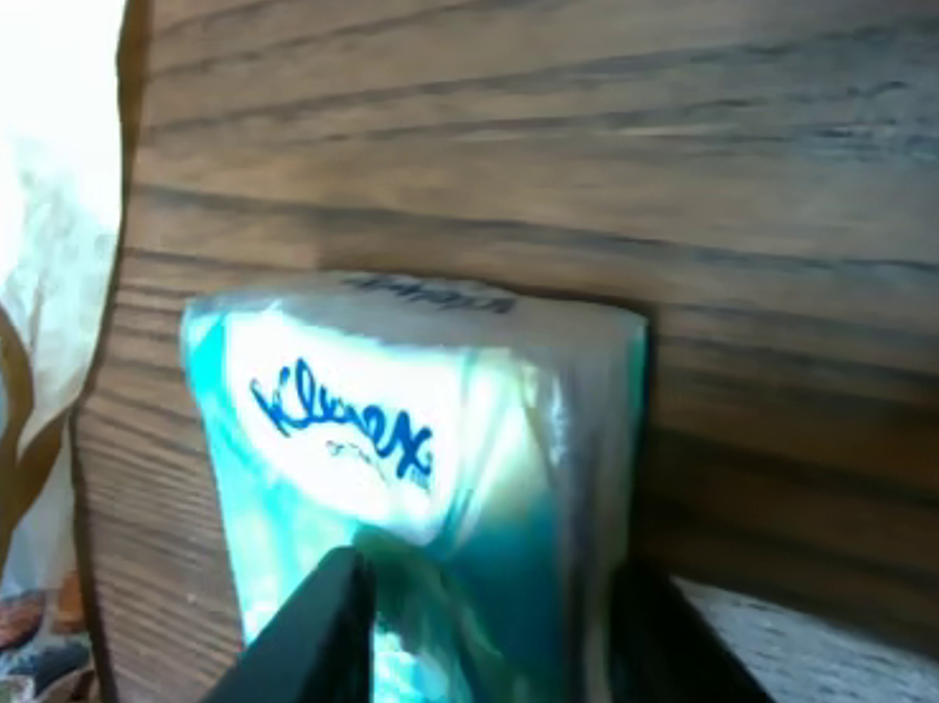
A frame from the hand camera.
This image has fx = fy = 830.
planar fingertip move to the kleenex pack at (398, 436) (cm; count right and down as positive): (-1.2, -2.0)
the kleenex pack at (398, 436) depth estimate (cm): 8.8
